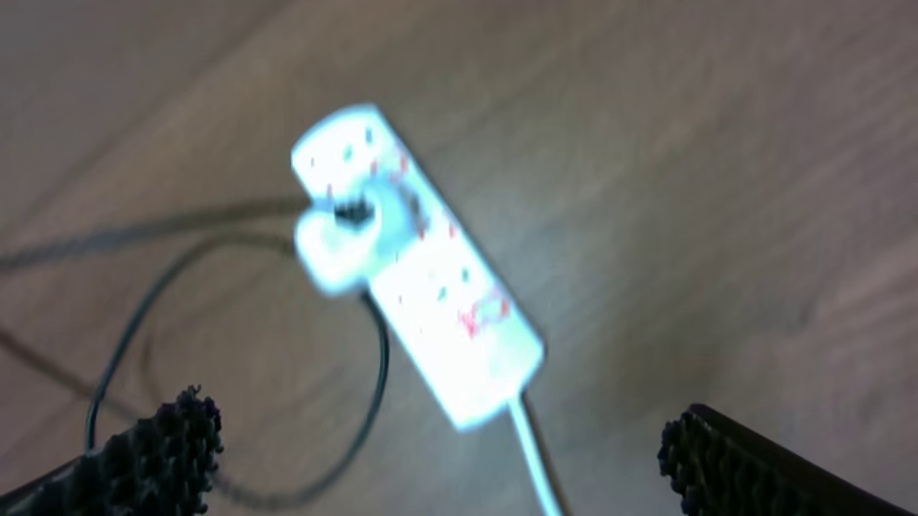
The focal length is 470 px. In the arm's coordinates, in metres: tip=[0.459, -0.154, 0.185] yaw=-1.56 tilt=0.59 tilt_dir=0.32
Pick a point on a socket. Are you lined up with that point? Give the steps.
Socket: pixel (429, 310)
Going straight down, the gripper lands at: (517, 357)
Error right in the image ≈ -0.052 m
Error up in the image ≈ 0.027 m
Image right, in the arm's axes = (cos(yaw), sin(yaw)) = (cos(-1.56), sin(-1.56)) = (0.011, -1.000)
Image up, in the arm's axes = (-sin(yaw), cos(yaw)) = (1.000, 0.011)
Move = error right × image right + error up × image up = -0.052 × (0.011, -1.000) + 0.027 × (1.000, 0.011) = (0.026, 0.052) m
New position = tip + move = (0.459, -0.154) + (0.026, 0.052) = (0.485, -0.102) m
Length of the move = √(0.026² + 0.052²) = 0.058 m
Lined up (within 0.02 m)? 0.058 ≥ 0.02, so no
